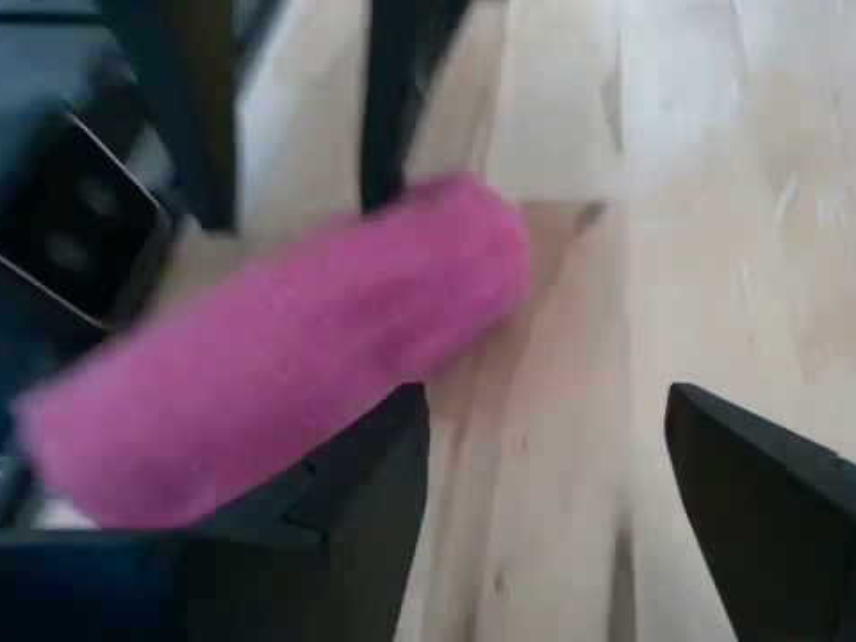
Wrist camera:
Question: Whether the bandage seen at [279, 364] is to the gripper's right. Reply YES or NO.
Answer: NO

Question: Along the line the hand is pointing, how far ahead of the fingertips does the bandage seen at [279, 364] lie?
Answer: 0.3 in

